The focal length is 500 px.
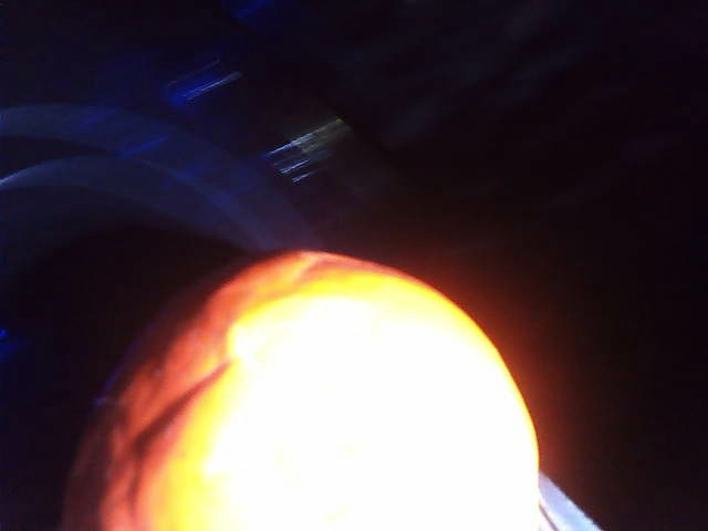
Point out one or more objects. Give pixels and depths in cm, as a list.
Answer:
- orange (322,410): 9.0 cm

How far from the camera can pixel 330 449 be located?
0.09m

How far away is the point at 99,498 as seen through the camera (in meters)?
0.09

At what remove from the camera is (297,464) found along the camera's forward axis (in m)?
0.09

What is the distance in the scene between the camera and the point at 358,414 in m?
0.09

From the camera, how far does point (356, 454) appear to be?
0.09m
